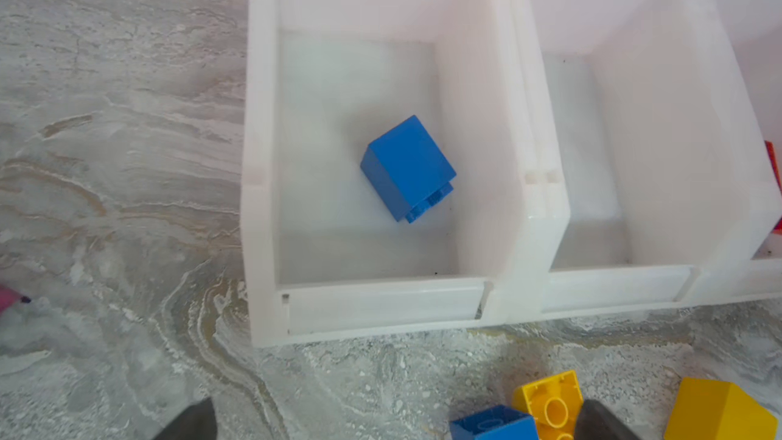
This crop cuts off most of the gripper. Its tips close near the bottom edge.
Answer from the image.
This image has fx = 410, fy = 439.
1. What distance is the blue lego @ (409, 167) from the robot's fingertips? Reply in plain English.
Distance from the claw tips to the blue lego @ (409, 167) is estimated at 0.130m.
